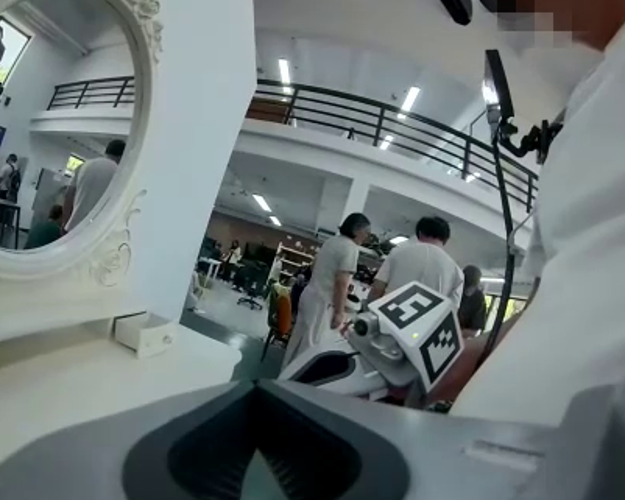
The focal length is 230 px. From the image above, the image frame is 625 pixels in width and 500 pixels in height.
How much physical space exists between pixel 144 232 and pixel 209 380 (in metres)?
0.510

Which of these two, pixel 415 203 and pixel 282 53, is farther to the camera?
pixel 282 53

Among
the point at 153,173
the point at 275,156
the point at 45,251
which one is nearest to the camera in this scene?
the point at 45,251

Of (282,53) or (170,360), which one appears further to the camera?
(282,53)

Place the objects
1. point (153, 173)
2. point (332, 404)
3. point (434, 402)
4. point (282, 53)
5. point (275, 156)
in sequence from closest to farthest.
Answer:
point (332, 404) < point (434, 402) < point (153, 173) < point (275, 156) < point (282, 53)

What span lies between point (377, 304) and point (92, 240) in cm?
63.0

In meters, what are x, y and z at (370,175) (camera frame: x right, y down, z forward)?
(0.779, -0.983, 3.160)

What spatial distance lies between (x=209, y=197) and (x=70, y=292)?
2.748ft

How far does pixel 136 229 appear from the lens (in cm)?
58.5

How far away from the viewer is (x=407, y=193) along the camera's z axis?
3.205m

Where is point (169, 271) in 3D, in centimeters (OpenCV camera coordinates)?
(-60.6, 8.8, 87.4)

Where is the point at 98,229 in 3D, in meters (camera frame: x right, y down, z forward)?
(-0.526, -0.065, 0.435)

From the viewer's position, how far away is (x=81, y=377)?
268mm

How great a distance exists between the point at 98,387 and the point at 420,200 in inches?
141.85

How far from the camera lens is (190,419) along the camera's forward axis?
0.060 metres

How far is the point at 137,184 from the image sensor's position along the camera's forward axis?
535 millimetres

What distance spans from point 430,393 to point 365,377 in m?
0.079

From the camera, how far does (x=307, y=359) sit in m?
0.243

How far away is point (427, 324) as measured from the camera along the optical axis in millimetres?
204

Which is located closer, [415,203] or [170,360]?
[170,360]

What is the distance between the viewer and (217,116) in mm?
911

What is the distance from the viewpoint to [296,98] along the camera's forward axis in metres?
3.425

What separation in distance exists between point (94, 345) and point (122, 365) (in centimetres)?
10.3
